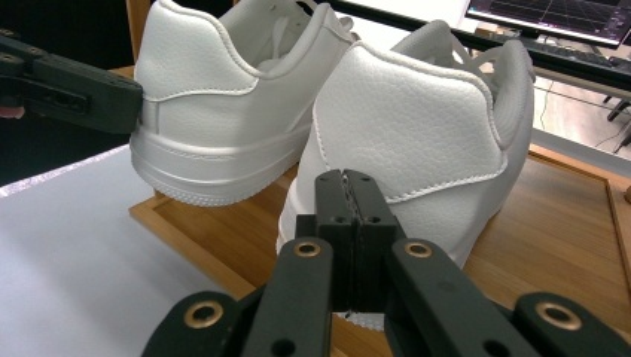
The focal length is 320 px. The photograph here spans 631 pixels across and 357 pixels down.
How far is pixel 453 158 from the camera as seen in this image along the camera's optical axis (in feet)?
0.303

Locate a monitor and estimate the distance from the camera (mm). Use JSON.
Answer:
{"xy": [549, 15], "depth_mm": 1408}

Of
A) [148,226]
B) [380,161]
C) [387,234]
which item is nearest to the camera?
[387,234]

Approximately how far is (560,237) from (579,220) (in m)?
0.033

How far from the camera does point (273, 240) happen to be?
0.421 meters

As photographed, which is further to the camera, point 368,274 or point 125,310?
point 125,310

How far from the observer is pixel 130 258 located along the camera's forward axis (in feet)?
1.222

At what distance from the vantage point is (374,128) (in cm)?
9.8

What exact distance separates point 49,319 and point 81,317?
1.05 inches

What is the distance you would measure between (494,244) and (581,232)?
0.075 m

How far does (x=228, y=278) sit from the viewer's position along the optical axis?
0.362 meters

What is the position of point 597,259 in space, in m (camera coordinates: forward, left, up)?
(0.207, -0.182, -0.053)

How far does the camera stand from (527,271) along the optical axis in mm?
192

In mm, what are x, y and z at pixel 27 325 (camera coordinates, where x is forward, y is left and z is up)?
(302, 269, -138)

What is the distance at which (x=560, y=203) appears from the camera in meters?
0.253

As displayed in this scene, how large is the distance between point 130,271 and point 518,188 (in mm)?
396

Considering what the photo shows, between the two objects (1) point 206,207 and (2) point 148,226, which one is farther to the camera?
(1) point 206,207

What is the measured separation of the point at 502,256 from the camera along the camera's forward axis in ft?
0.657
